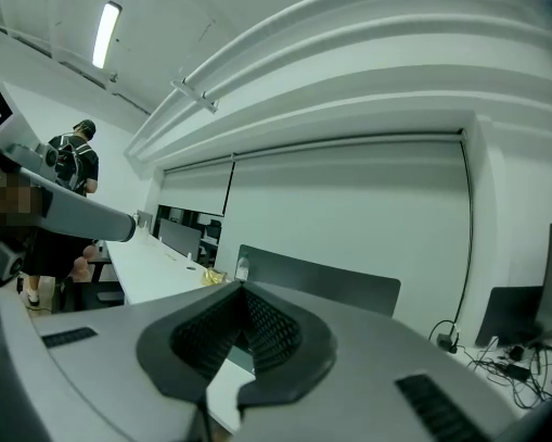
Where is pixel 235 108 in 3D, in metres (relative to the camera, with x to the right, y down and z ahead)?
(-0.317, -0.968, 1.181)

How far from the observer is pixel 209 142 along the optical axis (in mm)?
1480

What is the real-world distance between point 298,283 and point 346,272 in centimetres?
22.9

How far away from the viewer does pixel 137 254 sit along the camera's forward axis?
91.1 centimetres

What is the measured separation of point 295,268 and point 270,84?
4.284 ft

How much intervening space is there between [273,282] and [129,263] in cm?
85.5

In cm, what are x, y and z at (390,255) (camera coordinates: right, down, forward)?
(62.8, 19.5, 82.8)

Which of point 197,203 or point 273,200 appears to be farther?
point 197,203

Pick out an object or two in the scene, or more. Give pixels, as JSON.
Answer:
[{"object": "person", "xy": [76, 163]}]

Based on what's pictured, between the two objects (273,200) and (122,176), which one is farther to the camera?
(122,176)

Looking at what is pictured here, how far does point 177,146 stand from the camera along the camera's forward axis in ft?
6.032

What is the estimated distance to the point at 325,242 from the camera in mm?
1021

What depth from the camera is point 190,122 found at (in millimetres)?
1604

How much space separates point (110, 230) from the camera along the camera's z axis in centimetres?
8.8

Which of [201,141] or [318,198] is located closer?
[318,198]

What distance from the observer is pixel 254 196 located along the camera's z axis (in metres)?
1.356

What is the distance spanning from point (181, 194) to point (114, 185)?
1.690 m

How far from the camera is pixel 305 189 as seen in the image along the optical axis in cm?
113.6
